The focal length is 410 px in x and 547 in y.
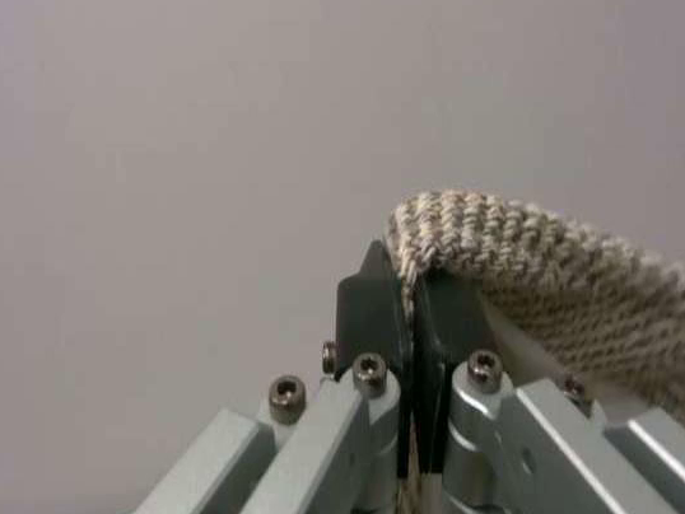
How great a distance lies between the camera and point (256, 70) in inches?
22.88

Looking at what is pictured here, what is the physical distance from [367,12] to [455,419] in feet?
1.86

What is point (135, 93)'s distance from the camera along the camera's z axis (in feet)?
1.88

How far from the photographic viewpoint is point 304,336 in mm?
627

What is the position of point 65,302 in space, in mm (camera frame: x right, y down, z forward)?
(-394, 49, 599)

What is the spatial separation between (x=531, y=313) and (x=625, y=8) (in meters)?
0.66

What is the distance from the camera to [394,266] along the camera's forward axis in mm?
119

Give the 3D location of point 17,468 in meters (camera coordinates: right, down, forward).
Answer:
(-0.481, 0.235, 0.620)

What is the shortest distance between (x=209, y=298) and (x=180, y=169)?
0.467ft

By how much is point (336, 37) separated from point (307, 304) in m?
0.29

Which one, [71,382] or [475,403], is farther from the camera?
[71,382]

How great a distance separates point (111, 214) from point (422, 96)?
0.46 meters

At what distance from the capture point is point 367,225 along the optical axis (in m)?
0.61

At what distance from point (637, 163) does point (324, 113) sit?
485 mm

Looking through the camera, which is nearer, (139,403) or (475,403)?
(475,403)

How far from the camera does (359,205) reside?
611 millimetres

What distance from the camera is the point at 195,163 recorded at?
23.22 inches

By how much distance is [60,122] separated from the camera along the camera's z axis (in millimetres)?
572

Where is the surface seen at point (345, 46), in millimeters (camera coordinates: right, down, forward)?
(4, -220, 585)

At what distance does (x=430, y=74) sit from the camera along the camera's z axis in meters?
0.60
